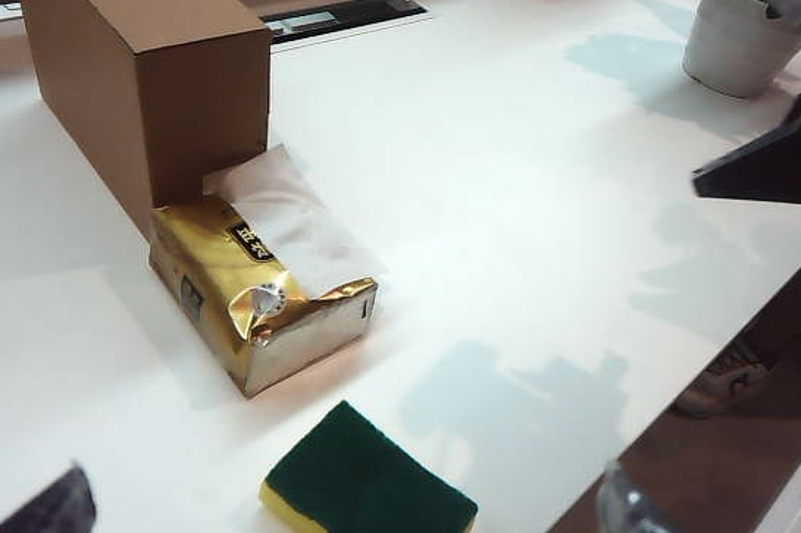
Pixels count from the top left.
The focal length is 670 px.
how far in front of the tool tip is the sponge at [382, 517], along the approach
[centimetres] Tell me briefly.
Looking down the gripper's axis, the fingertips are behind the sponge at [382, 517] by 17.6 cm.
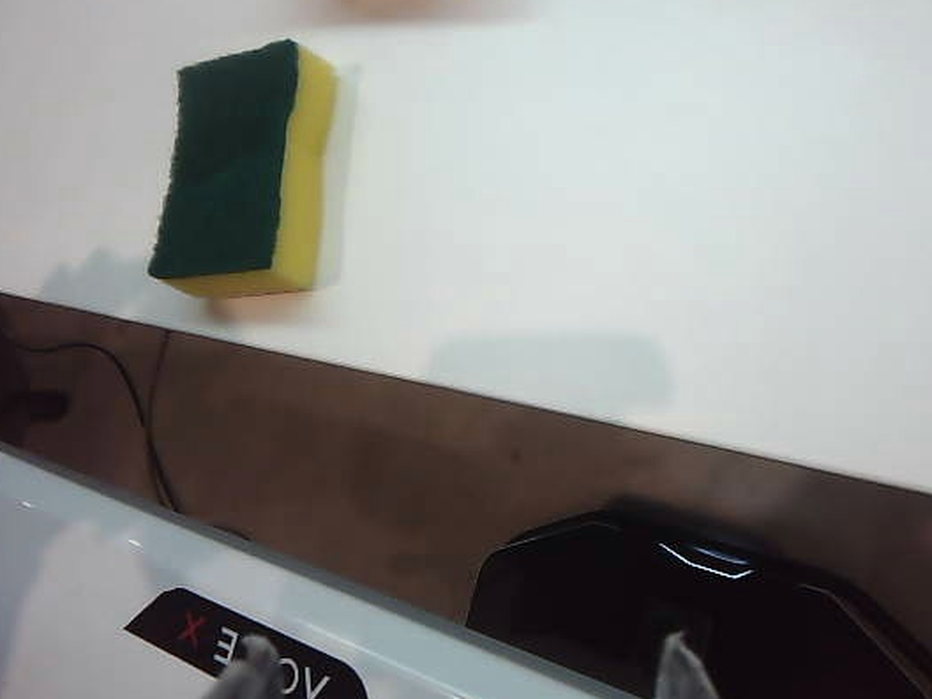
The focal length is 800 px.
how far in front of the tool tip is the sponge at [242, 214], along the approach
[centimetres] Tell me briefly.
Looking down the gripper's axis, the fingertips are behind the sponge at [242, 214] by 25.2 cm.
